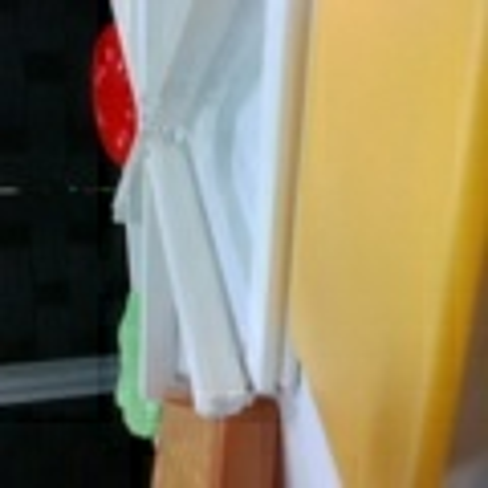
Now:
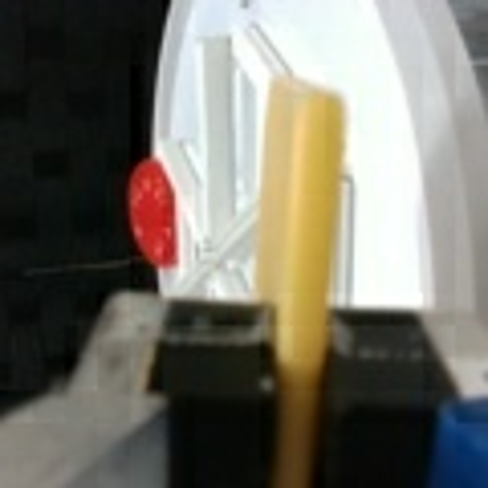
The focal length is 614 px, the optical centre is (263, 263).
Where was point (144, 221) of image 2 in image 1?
[106, 107]
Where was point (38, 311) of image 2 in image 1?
[30, 233]
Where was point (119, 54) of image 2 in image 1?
out of view
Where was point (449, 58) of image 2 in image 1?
out of view
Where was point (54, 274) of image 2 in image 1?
[49, 194]
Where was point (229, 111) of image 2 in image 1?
out of view
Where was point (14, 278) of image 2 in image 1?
[4, 195]
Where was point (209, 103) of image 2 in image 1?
out of view
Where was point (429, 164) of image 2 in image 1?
out of view
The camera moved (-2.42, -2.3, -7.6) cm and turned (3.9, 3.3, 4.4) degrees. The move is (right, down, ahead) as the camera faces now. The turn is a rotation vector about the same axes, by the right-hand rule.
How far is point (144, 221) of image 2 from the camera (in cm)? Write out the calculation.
Same point in image 1: (106, 107)
Lens distortion: small
With the camera's turn undone = (106, 107) rotated by (-3.9, -3.3, -4.4) degrees = (60, 162)
Parallax in x = 60 - 144 = -84 px
Pixels from centre = 60 - 263 = -203 px
Depth = (focal length · move right - pixels from centre · move ahead) / parallax = (614 · (-2.42) - (-203) · (-7.6)) / (-84) = (-1485.88 - 1542.8) / (-84) = -3028.68 / (-84) = 36.1 cm
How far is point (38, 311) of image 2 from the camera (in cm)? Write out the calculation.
Same point in image 1: (30, 233)
Lens distortion: small
With the camera's turn undone = (30, 233) rotated by (-3.9, -3.3, -4.4) degrees = (-11, 294)
Parallax in x = -11 - 38 = -49 px
Pixels from centre = -11 - 263 = -274 px
Depth = (focal length · move right - pixels from centre · move ahead) / parallax = (614 · (-2.42) - (-274) · (-7.6)) / (-49) = (-1485.88 - 2082.4) / (-49) = -3568.28 / (-49) = 72.8 cm
